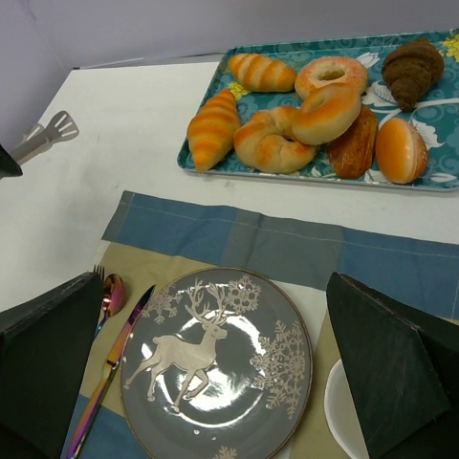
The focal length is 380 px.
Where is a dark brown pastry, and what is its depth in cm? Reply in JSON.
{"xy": [413, 66], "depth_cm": 46.2}
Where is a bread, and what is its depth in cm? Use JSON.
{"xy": [260, 74], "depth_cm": 56.3}
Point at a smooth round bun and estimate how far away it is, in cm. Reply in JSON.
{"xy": [401, 148], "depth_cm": 40.9}
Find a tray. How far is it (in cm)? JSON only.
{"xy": [443, 115], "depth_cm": 46.2}
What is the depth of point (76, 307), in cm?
12.4
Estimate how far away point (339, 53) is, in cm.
57.3
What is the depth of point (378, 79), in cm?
52.2
